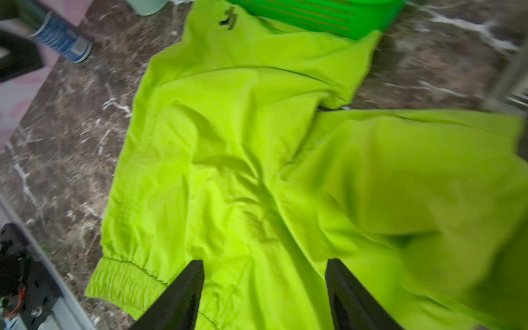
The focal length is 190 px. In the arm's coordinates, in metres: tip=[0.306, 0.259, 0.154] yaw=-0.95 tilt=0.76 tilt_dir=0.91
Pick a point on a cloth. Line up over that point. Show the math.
Cloth: at (257, 184)
Where the gripper would land: (291, 242)
Error right in the image ≈ -0.041 m
Error up in the image ≈ 0.061 m
Image right, in the arm's axes = (cos(yaw), sin(yaw)) = (cos(-0.95), sin(-0.95)) = (0.582, -0.813)
Image up, in the arm's axes = (-sin(yaw), cos(yaw)) = (0.813, 0.582)
Move = error right * image right + error up * image up = -0.041 * (0.582, -0.813) + 0.061 * (0.813, 0.582) = (0.026, 0.069) m
Target = tip + move = (0.306, 0.259) + (0.026, 0.069) = (0.332, 0.328) m
Distance to move = sqrt(0.026^2 + 0.069^2) = 0.074 m
Lined up to begin with (within 0.02 m)? 0.074 >= 0.02, so no
